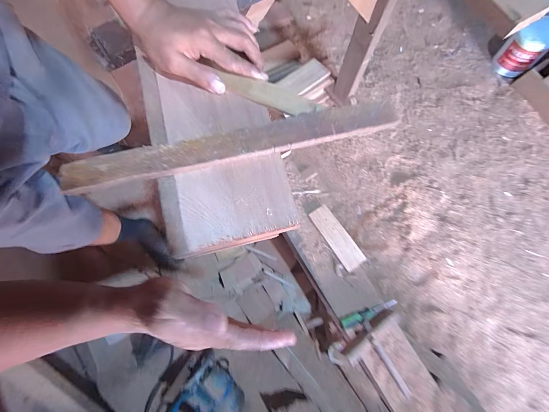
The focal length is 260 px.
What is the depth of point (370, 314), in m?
0.771
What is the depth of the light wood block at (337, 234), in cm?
85.2
